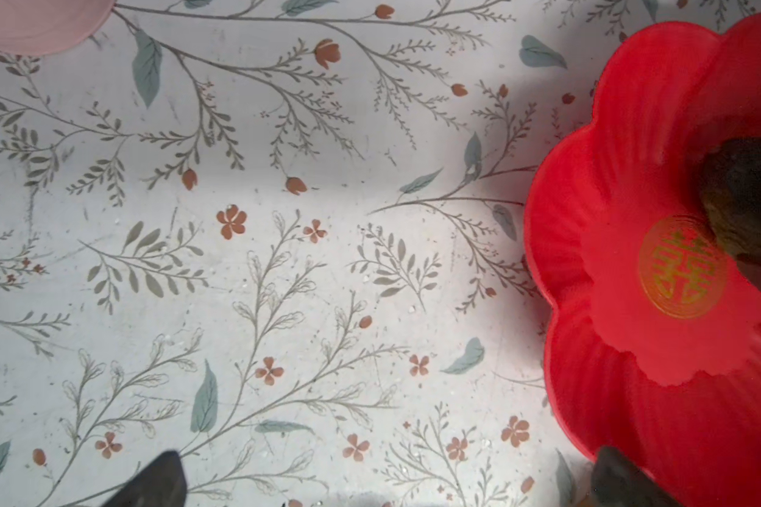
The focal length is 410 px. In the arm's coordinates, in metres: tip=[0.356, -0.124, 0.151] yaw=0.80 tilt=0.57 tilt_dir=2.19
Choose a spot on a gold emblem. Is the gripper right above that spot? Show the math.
Gold emblem: pixel (680, 258)
Going straight down, the gripper lands at: (351, 358)
Gap right in the picture ≈ 0.202 m
Gap up in the picture ≈ 0.053 m
Picture right, in the arm's axes = (cos(yaw), sin(yaw)) = (cos(0.80), sin(0.80)) = (0.697, 0.717)
Picture up, in the arm's axes = (-sin(yaw), cos(yaw)) = (-0.717, 0.697)
Move = gap right × picture right + gap up × picture up = 0.202 × (0.697, 0.717) + 0.053 × (-0.717, 0.697) = (0.103, 0.182) m
Goal = tip + move = (0.356, -0.124) + (0.103, 0.182) = (0.459, 0.058) m
Length of the move = √(0.103² + 0.182²) = 0.209 m
Lined up (within 0.02 m)? 0.209 ≥ 0.02, so no
